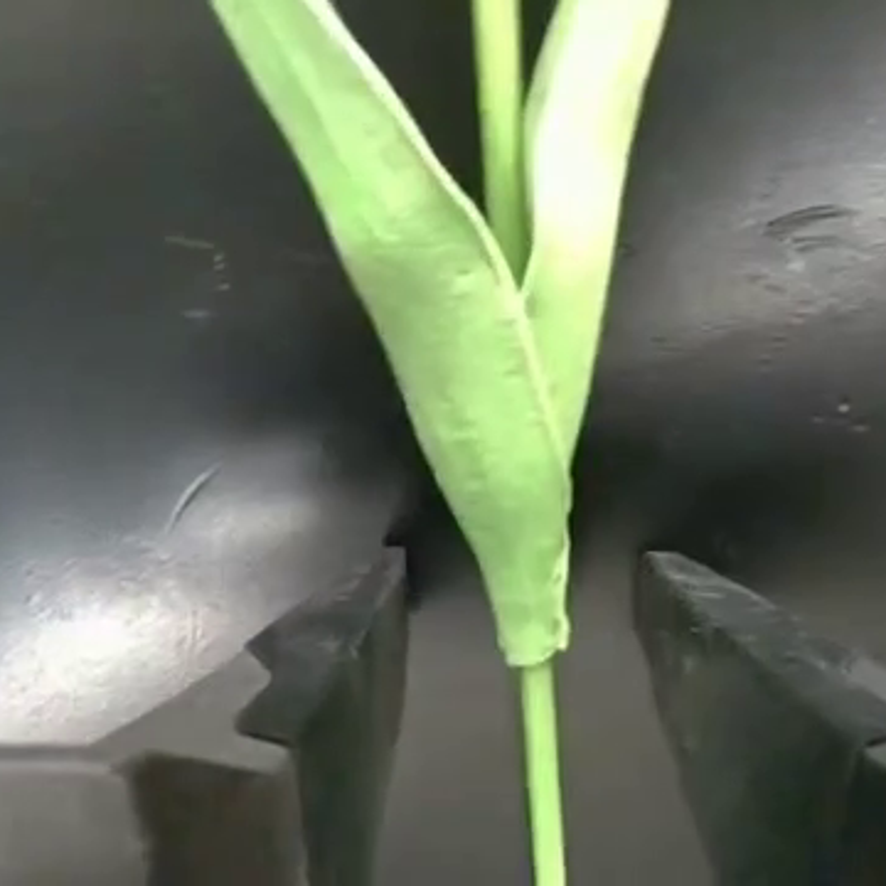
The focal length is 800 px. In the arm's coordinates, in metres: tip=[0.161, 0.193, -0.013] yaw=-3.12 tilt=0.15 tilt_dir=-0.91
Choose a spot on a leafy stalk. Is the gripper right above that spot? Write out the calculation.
Leafy stalk: pixel (520, 422)
Spot straight below the gripper: (538, 589)
Offset right in the picture ≈ -0.002 m
Offset up in the picture ≈ 0.026 m
Picture right, in the arm's axes = (cos(yaw), sin(yaw)) = (cos(-3.12), sin(-3.12)) = (-1.000, -0.022)
Picture up, in the arm's axes = (-sin(yaw), cos(yaw)) = (0.022, -1.000)
Move = offset right · picture right + offset up · picture up = -0.002 · (-1.000, -0.022) + 0.026 · (0.022, -1.000) = (0.003, -0.026) m
Target = tip + move = (0.161, 0.193) + (0.003, -0.026) = (0.164, 0.167) m
Length of the move = √(0.003² + (-0.026)²) = 0.026 m
Lined up (within 0.02 m)? 0.026 ≥ 0.02, so no
